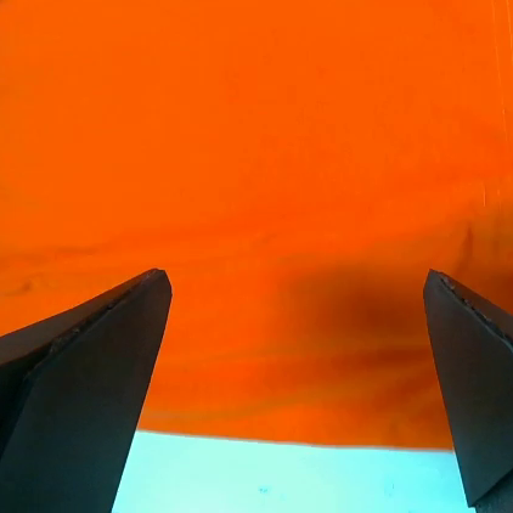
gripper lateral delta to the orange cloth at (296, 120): left: 0.5 centimeters
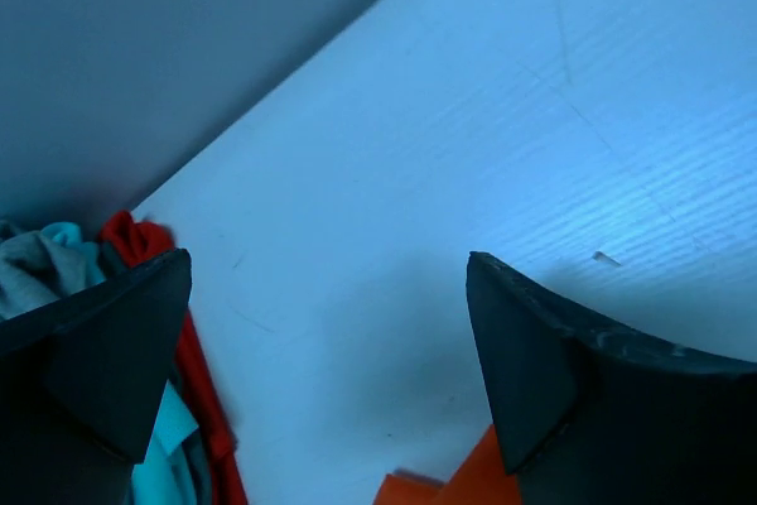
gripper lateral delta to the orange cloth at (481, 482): right: 6.1 centimeters
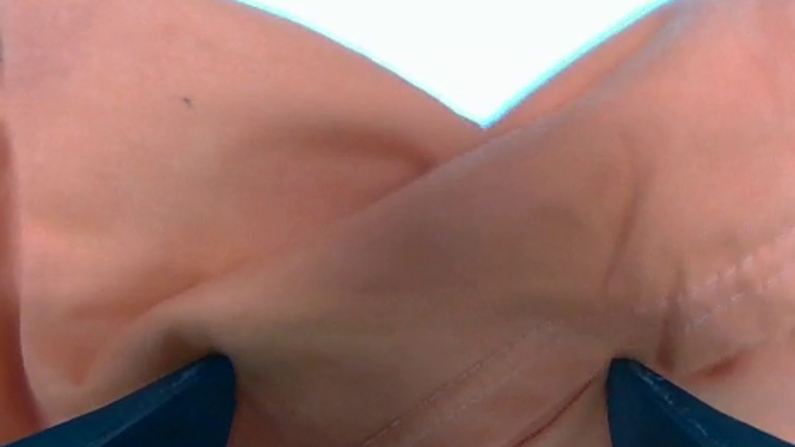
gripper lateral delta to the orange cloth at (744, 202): right: 6.8 centimeters
